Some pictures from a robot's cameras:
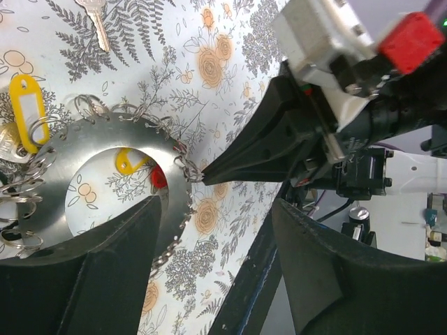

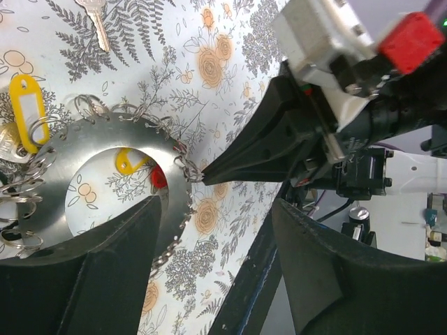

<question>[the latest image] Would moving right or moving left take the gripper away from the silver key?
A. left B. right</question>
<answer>B</answer>
